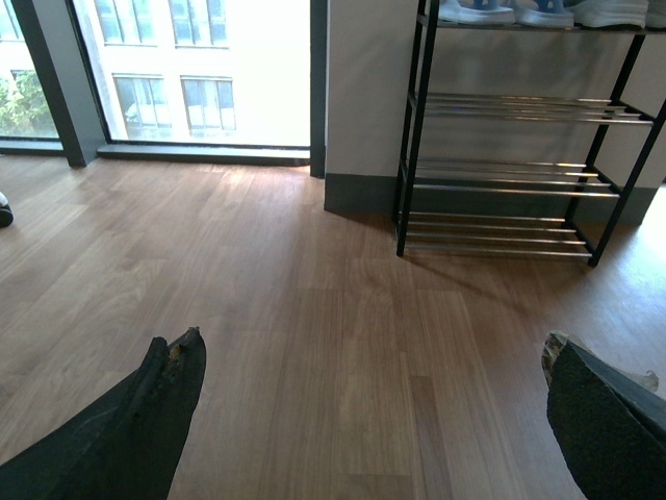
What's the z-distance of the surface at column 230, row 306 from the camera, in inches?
~33.6 in
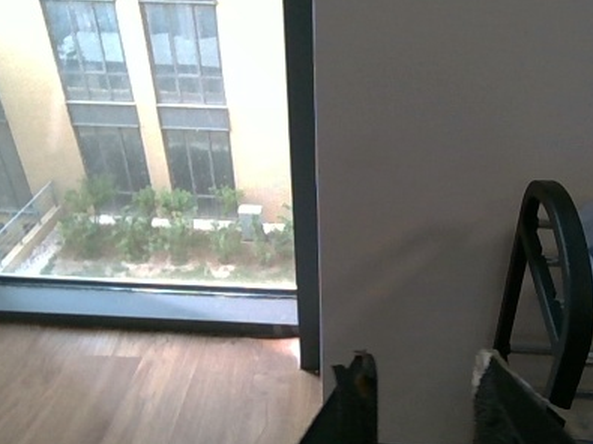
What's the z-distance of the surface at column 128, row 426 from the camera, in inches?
~40.2 in
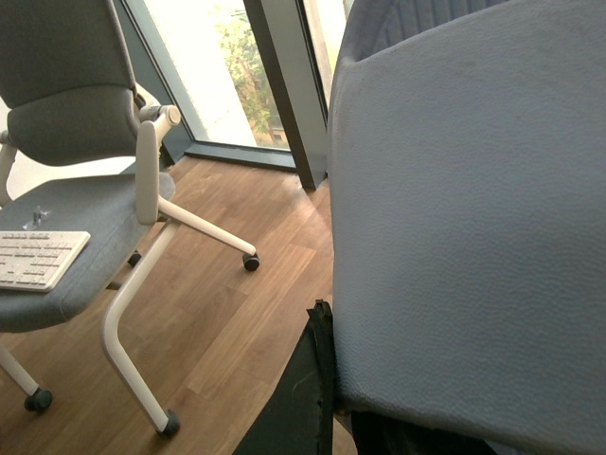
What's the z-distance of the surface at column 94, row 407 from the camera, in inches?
~34.9 in
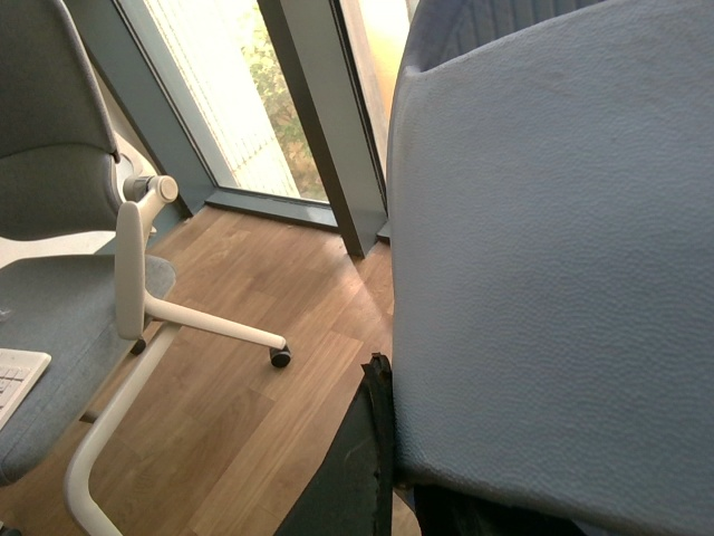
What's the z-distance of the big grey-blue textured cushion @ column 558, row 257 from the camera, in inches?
~2.4 in
